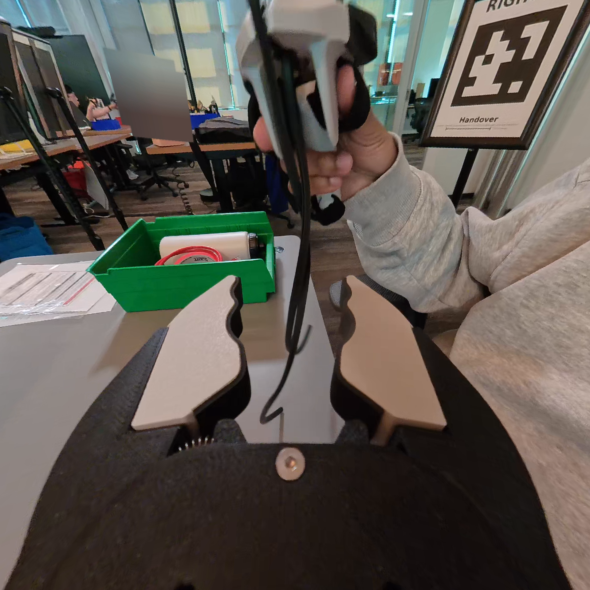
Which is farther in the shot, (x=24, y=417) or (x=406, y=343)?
(x=24, y=417)

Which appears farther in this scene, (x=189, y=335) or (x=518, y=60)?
(x=518, y=60)

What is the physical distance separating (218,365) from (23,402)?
44.0cm

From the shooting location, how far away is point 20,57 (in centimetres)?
85.6

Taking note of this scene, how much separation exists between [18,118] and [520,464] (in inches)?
51.12

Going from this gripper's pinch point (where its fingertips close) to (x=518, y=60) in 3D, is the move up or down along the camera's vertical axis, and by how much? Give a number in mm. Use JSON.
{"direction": "up", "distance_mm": 491}

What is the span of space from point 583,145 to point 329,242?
1.989 metres

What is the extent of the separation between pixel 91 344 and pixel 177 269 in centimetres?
18.9

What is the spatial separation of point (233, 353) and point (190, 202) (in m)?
3.544

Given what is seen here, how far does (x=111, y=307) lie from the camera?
475 millimetres

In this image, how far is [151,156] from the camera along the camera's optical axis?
3039 millimetres

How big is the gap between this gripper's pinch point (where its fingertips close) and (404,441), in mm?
100

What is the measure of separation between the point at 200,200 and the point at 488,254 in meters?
3.430

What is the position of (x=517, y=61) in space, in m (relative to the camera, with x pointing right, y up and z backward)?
(0.477, 0.499, -0.530)

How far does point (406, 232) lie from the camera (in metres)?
0.268

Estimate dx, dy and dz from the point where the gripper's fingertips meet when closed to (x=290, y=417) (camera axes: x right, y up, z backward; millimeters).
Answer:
(-4, -159, -158)

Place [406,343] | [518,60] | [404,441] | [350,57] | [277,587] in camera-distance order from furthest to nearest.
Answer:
[518,60] → [350,57] → [406,343] → [404,441] → [277,587]

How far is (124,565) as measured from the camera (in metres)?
0.038

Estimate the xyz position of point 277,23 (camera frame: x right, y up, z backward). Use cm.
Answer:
(-0.7, 10.7, -9.7)

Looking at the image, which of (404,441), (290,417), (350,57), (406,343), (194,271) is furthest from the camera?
(194,271)

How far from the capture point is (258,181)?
7.080 ft

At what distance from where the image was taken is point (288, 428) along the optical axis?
0.293 metres

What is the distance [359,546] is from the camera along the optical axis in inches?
1.57

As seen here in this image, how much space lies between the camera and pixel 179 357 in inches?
3.09

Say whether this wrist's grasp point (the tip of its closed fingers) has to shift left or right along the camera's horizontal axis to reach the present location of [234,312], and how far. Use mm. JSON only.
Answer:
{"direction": "left", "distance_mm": 23}

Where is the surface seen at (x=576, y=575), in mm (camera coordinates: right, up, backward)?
(207, -206, -182)

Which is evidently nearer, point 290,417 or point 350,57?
point 350,57
